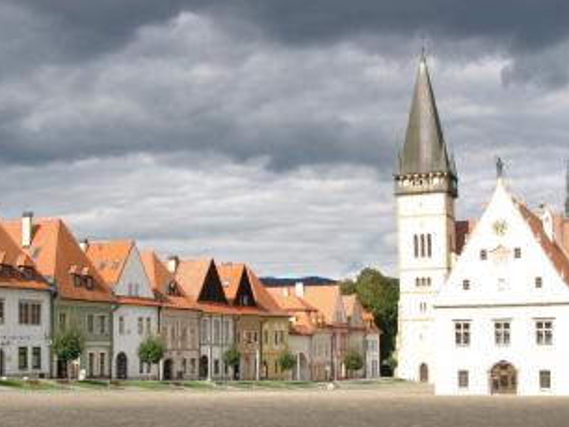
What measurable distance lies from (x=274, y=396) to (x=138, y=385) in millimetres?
13888

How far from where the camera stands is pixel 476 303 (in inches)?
3087

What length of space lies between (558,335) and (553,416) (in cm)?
3716

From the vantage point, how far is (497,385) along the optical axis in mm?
77941

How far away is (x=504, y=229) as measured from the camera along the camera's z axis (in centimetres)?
7829

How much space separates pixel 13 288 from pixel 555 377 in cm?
3778

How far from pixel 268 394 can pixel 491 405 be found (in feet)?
62.3

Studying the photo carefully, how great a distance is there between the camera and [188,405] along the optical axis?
44.1 metres

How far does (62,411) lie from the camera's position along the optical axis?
35749mm

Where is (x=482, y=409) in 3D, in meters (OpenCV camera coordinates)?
(8.35, 8.28, 46.82)

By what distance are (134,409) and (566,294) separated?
44.2 meters

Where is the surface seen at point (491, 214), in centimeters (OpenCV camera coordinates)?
(1449, 12, 7877)

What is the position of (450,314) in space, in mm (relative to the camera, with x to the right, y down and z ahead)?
(11788, 7218, 79131)

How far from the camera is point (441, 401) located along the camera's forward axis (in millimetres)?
58403

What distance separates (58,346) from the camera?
7173 cm

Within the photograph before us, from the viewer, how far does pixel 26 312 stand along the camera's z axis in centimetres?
7788

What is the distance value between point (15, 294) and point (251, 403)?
33.6 m

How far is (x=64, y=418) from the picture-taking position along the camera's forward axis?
31475 mm
